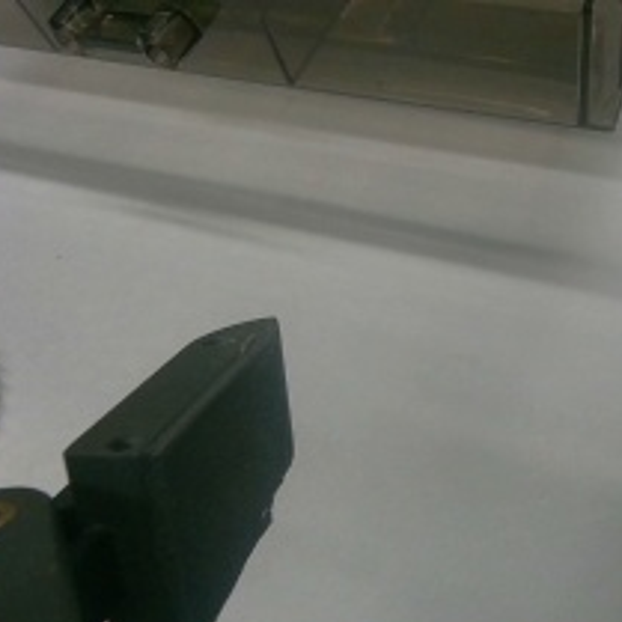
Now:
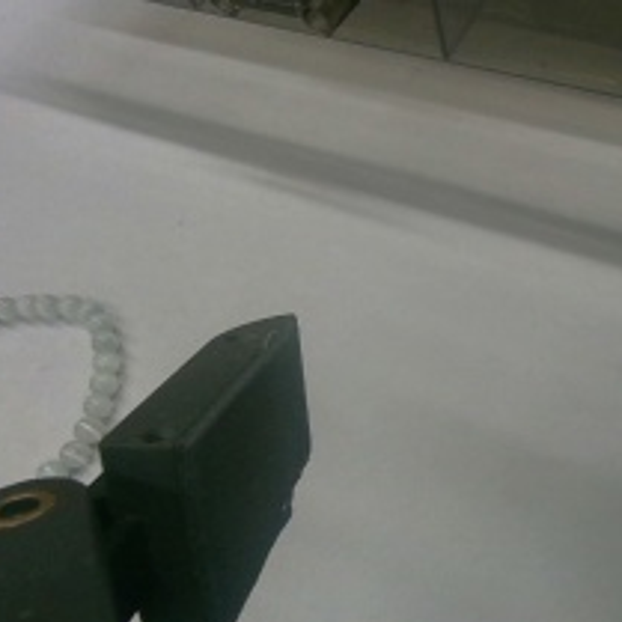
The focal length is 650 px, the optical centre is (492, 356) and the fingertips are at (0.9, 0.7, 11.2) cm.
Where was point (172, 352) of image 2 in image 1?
[48, 380]
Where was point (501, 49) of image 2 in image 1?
[343, 72]
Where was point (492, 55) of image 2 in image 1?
[335, 78]
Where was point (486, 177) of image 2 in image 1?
[354, 194]
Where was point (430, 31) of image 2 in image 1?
[270, 59]
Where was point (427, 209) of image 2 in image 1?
[298, 228]
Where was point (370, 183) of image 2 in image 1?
[244, 206]
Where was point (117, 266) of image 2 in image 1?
out of view
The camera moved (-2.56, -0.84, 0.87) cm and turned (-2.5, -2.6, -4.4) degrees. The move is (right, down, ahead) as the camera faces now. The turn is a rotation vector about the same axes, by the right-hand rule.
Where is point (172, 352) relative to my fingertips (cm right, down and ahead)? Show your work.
Match in image 1: (48, 380)
Lens distortion: small
Corrected for the turn = (48, 380) rotated by (2.5, 2.6, 4.4) degrees = (90, 319)
Shift in x = 90 − 172 = -82 px
Pixels from centre = 90 − 492 = -402 px
Depth = (focal length × move right − pixels from centre × move ahead) / shift = (650 × (-2.56) − (-402) × 0.87) / (-82) = (-1664 − (-349.74)) / (-82) = -1314.26 / (-82) = 16.0 cm
Right of the camera = (x − centre x) × depth / focal length = (172 − 492) × 16.0 / 650 = -7.9 cm
Down from the camera = (y − centre y) × depth / focal length = (352 − 356) × 16.0 / 650 = -0.1 cm
From the fingertips = (right, down, depth) − fingertips = (-7.9, -0.1, 16.0) − (0.9, 0.7, 11.2) = (-8.8, -0.8, 4.8) cm
Would the fingertips close on that exact spot? no
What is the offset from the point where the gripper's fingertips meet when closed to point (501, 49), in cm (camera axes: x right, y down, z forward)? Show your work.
Match in image 1: (343, 72)
Lens distortion: small
Corrected for the turn = (343, 72) rotated by (2.5, 2.6, 4.4) degrees = (394, 31)
Shift in x = 394 − 501 = -107 px
Pixels from centre = 394 − 492 = -98 px
Depth = (focal length × move right − pixels from centre × move ahead) / shift = (650 × (-2.56) − (-98) × 0.87) / (-107) = (-1664 − (-85.26)) / (-107) = -1578.74 / (-107) = 14.8 cm
Right of the camera = (x − centre x) × depth / focal length = (501 − 492) × 14.8 / 650 = 0.2 cm
Down from the camera = (y − centre y) × depth / focal length = (49 − 356) × 14.8 / 650 = -7.0 cm
From the fingertips = (right, down, depth) − fingertips = (0.2, -7.0, 14.8) − (0.9, 0.7, 11.2) = (-0.7, -7.7, 3.6) cm
Would the fingertips close on that exact spot? no
